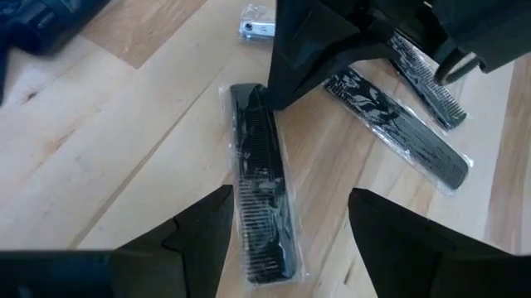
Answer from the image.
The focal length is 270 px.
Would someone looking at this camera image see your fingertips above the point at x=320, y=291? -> yes
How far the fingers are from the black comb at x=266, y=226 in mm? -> 57 millimeters
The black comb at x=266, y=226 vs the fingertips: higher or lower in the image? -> lower
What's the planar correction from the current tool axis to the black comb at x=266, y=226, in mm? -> left: 10 millimeters / down: 42 millimeters
